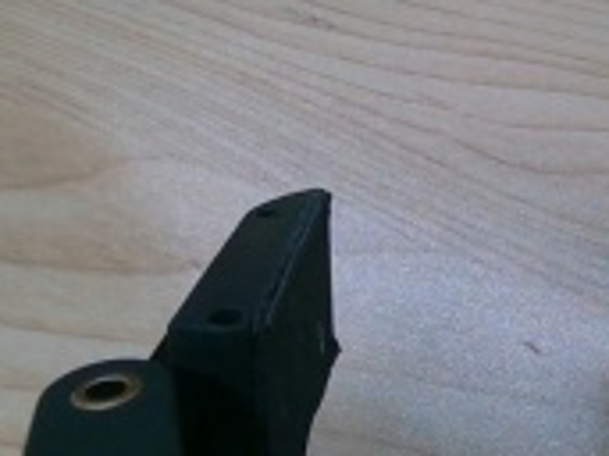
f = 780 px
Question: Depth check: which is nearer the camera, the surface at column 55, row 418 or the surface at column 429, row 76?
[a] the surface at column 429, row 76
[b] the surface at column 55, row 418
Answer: [b]

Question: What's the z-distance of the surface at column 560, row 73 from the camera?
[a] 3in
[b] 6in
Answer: [b]

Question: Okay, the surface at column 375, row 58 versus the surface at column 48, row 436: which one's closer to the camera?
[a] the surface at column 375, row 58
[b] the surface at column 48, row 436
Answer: [b]

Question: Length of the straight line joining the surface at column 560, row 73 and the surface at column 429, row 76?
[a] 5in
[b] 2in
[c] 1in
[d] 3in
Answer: [c]

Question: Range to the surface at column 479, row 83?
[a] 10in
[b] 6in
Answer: [b]

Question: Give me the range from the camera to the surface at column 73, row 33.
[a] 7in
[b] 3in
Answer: [a]

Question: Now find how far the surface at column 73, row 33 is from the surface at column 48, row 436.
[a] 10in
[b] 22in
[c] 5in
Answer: [c]

